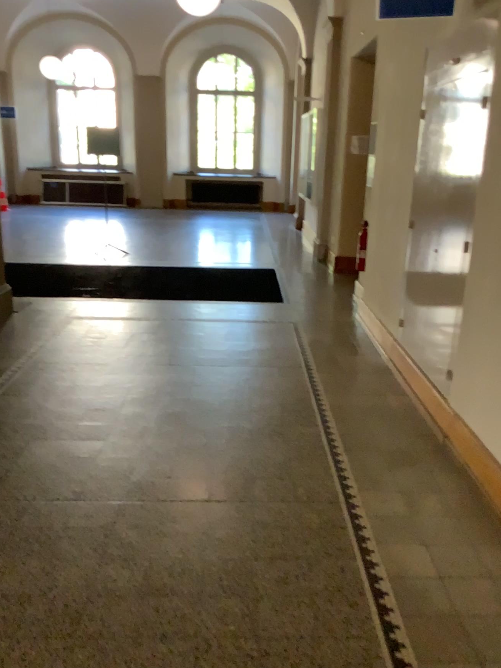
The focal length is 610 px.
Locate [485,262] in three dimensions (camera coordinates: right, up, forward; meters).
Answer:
(1.11, 0.34, 2.86)

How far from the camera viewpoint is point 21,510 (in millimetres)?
2656

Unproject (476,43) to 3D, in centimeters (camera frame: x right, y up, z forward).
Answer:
(114, 147, 304)

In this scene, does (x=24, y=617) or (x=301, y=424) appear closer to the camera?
(x=24, y=617)

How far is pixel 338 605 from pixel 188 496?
3.01ft

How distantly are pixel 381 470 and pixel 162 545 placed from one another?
1.19 meters

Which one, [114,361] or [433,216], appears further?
[114,361]

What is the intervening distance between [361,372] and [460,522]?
189cm

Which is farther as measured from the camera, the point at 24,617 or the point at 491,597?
the point at 491,597

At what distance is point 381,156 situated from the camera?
15.2 feet

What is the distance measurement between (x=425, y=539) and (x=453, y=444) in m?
0.78

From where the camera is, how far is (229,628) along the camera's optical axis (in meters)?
2.05

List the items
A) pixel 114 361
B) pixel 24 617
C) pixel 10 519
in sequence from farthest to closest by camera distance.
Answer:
1. pixel 114 361
2. pixel 10 519
3. pixel 24 617

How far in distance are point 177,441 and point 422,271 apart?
71.7 inches

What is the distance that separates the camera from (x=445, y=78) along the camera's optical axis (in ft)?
11.2

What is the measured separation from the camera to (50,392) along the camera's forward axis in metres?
3.94

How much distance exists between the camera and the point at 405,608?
2.14 metres

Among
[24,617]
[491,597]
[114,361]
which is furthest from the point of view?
[114,361]

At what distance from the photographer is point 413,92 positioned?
162 inches

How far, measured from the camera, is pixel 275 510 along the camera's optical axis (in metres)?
2.71

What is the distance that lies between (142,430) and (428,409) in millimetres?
1669

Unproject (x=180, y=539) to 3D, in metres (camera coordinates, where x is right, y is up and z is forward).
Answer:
(-0.29, -0.84, 2.50)

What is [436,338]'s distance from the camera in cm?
350
